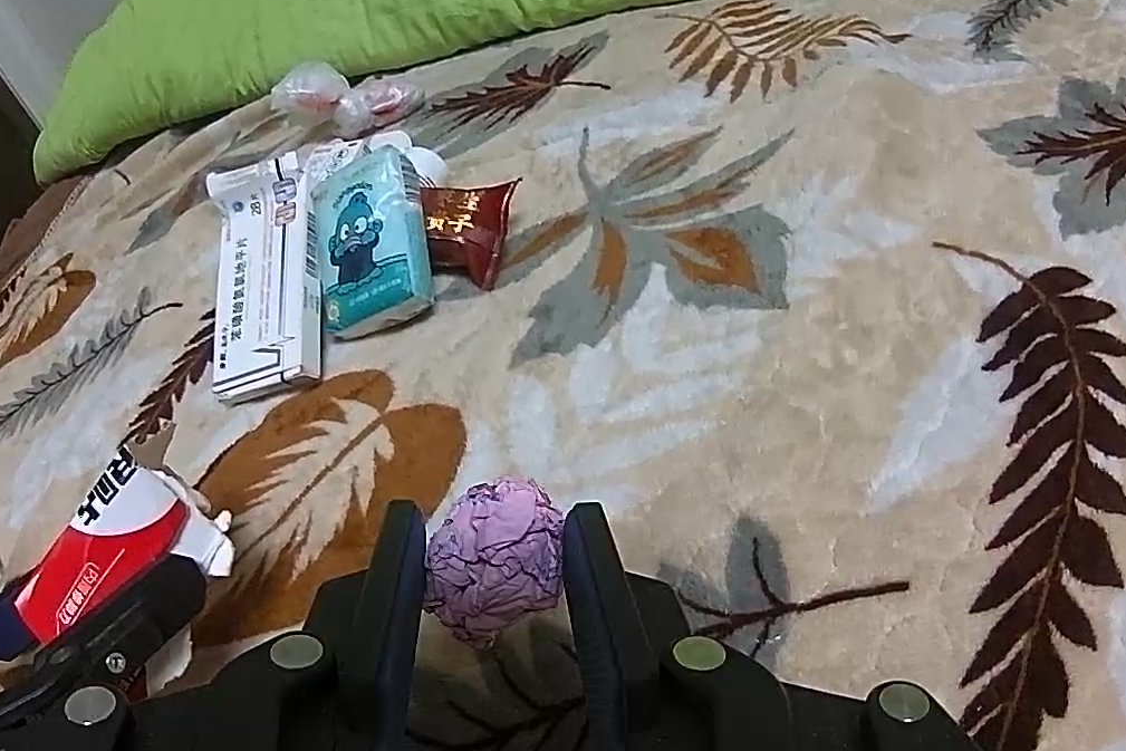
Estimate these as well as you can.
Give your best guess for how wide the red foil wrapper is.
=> 34 mm
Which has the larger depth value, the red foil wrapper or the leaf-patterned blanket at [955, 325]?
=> The red foil wrapper
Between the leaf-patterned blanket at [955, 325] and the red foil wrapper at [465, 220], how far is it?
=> 205 mm
